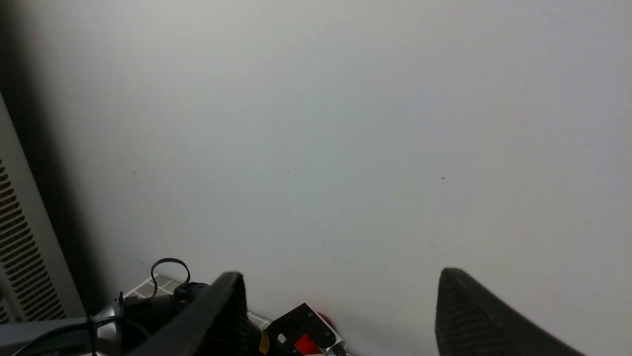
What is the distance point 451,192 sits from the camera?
60.9 centimetres

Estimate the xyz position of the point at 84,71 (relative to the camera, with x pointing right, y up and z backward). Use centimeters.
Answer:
(-48.8, 23.1, -91.1)

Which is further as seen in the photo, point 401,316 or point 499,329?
point 401,316

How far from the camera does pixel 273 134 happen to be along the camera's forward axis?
0.726 metres

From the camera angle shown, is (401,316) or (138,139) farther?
(138,139)

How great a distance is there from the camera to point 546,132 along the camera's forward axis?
1.687ft

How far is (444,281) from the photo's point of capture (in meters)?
0.112

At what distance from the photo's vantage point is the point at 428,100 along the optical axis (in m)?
0.568

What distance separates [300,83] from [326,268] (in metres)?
0.334

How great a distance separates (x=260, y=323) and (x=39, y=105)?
0.725 meters

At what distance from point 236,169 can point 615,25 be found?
1.941 ft

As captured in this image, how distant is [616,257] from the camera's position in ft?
1.758

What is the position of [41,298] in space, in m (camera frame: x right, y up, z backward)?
(-0.670, -0.266, -1.061)

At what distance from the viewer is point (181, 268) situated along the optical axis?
106.1 centimetres

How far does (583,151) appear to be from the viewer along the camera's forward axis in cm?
50.2

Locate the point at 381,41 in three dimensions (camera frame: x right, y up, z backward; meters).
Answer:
(0.071, 0.182, -0.565)

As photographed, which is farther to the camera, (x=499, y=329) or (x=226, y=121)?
(x=226, y=121)

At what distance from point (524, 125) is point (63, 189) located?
113.9 cm

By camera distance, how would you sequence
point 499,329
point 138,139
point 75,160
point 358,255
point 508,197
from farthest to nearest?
point 75,160 > point 138,139 > point 358,255 > point 508,197 > point 499,329

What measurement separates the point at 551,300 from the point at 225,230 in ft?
1.940

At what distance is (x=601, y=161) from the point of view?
498 millimetres

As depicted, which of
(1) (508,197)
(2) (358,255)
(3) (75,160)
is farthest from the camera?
(3) (75,160)

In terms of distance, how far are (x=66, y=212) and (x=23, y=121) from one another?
264 mm
